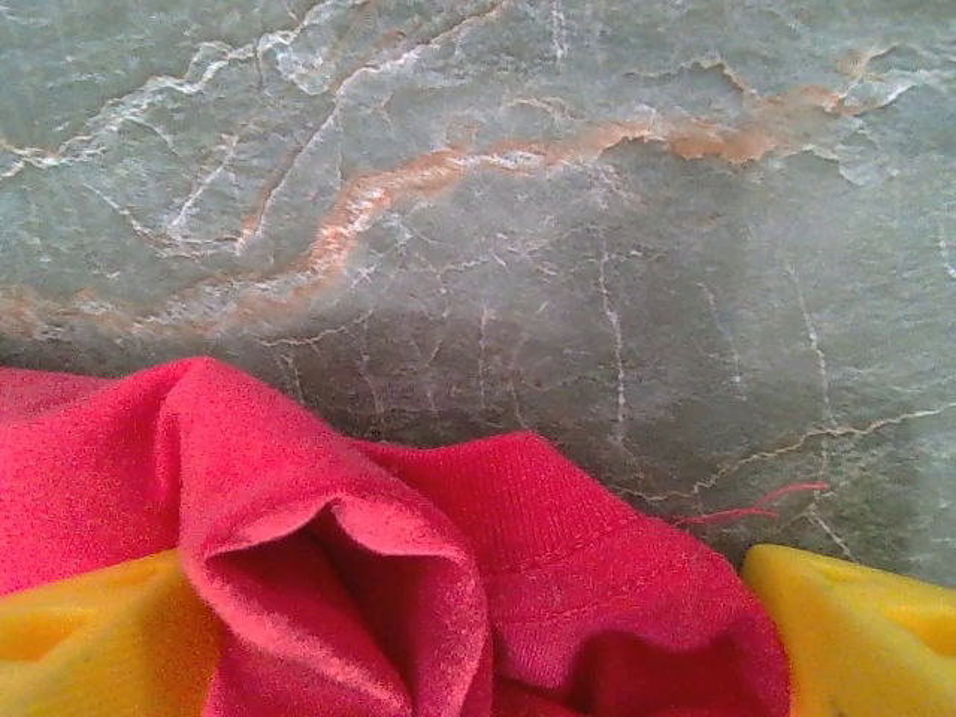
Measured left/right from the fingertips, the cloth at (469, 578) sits 0.2 centimetres left.
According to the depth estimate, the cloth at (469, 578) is 7.1 centimetres from the camera.
